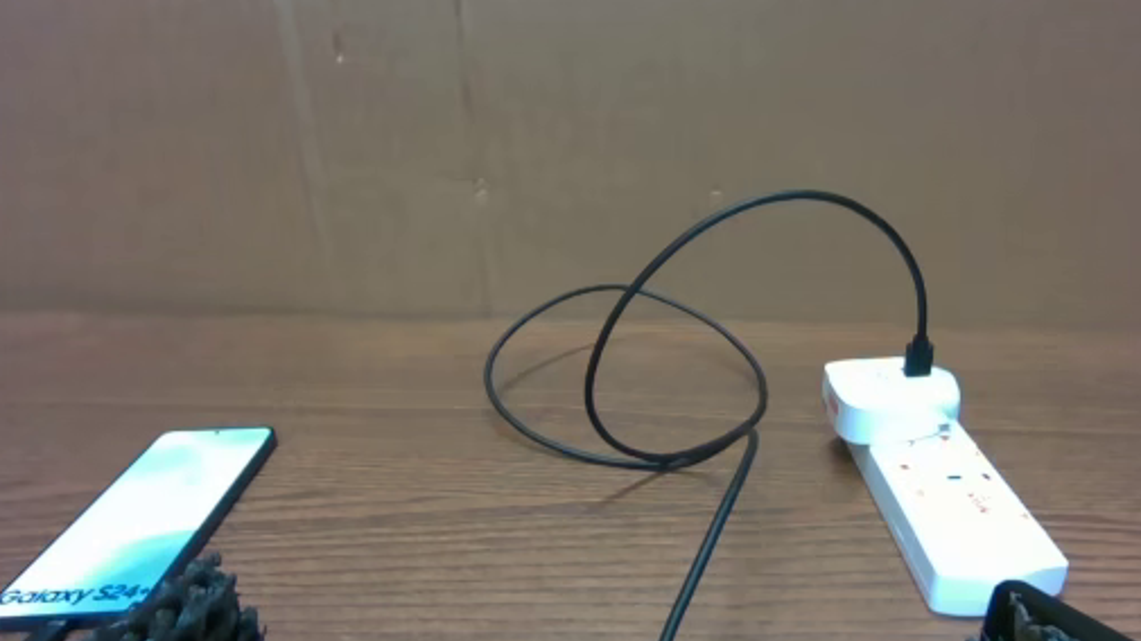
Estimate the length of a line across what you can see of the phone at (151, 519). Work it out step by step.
True size: about 15.4 cm
Endpoints: (47, 622), (247, 426)
Size in the image = sqrt((247 - 47)^2 + (622 - 426)^2) = 280 px
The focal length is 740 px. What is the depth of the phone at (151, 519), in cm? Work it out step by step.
Distance from the camera = focal length * true size / size in the image = 740 * 15.4 / 280 = 40.7 cm
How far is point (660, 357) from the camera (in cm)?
56.9
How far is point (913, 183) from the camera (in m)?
0.572
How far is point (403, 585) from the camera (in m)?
0.354
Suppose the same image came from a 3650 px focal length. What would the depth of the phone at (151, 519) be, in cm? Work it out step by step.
Distance from the camera = focal length * true size / size in the image = 3650 * 15.4 / 280 = 200.8 cm
